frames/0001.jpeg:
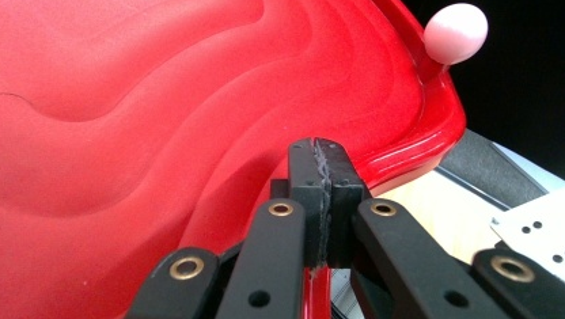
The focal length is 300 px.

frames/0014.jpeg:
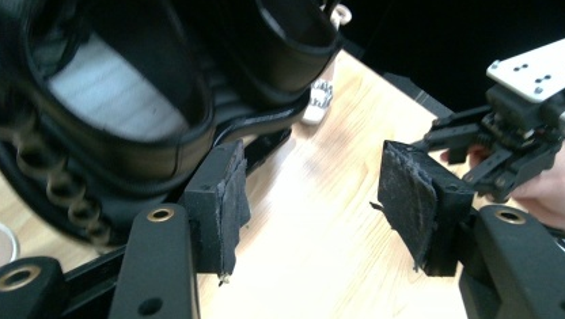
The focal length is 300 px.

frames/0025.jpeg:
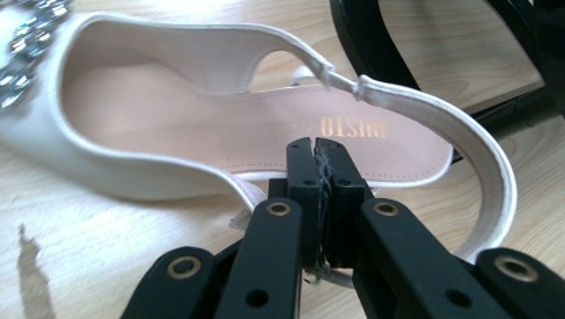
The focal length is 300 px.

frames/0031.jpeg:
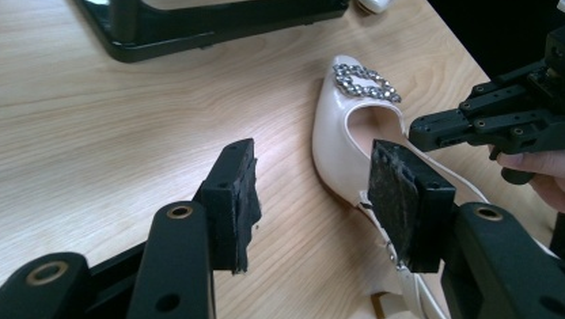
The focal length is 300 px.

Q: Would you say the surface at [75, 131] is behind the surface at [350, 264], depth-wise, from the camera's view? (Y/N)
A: N.
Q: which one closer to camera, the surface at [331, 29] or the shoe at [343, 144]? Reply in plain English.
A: The shoe at [343, 144], I think.
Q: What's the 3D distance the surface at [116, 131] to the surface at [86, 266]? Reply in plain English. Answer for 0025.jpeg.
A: 2.6 in
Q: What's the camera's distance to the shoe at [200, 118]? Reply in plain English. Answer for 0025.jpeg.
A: Roughly 6.6 in from the viewpoint.
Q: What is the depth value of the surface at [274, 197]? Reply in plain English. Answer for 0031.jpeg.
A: Maybe 8.0 in.
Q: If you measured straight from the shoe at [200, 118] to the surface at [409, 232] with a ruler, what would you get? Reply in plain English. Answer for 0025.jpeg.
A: Estimated: 5.2 in.
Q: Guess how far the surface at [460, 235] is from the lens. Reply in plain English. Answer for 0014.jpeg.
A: It's roughly 2.8 in from the lens.
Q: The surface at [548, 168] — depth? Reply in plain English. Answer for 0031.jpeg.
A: Depth: 8.8 in.
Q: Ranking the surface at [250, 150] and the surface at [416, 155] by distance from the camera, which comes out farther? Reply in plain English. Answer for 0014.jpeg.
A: Farther: the surface at [250, 150]
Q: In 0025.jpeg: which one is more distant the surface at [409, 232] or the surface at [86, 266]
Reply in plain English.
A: The surface at [86, 266] sits farther back.
